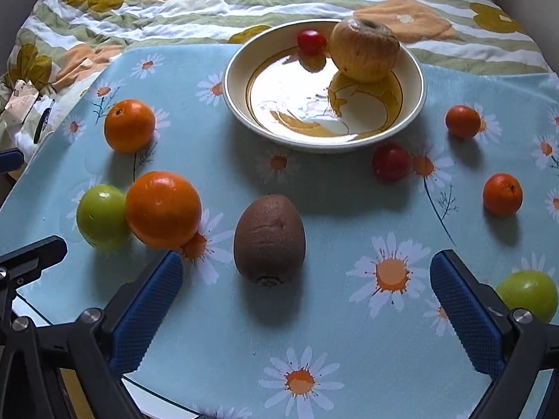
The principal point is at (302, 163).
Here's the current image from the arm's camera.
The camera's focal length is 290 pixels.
Estimate the camera-relative 3D coordinates of the kiwi. Units: centimetres. Axes: x right, y down, z forward.
-2.1, 4.6, 18.0

